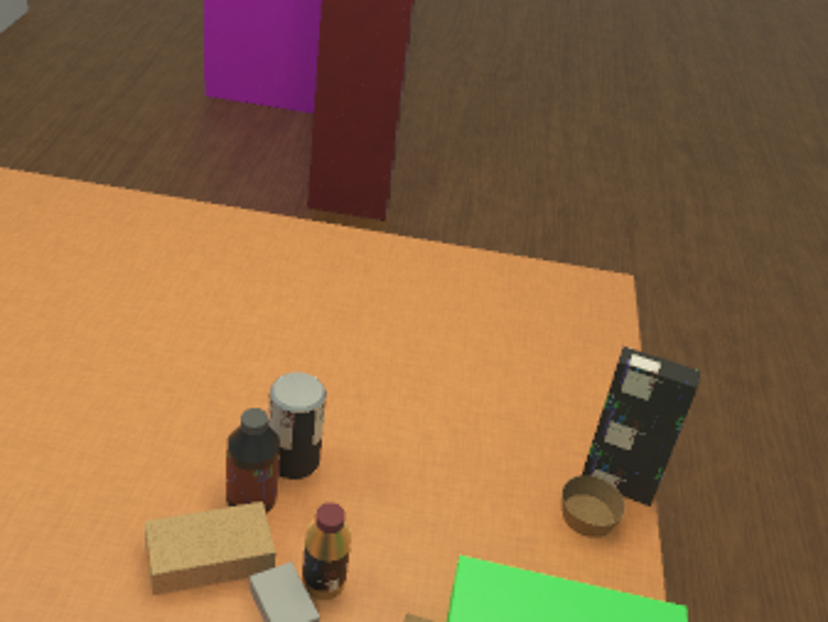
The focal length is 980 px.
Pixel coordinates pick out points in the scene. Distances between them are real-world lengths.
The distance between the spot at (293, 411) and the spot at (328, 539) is 6.4 inches.
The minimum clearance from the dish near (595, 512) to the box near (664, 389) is 0.5 inches.
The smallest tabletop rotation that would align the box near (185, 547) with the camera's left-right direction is 19 deg.
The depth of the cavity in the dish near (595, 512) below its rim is 1.1 inches.
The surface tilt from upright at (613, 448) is 0 deg.
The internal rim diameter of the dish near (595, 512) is 2.9 inches.
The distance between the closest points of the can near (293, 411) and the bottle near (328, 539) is 4.7 inches.
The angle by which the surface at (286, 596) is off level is 0 deg.
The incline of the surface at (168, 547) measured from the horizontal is 0 deg.
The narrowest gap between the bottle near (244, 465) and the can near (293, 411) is 0.5 inches.
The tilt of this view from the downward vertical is 52 deg.
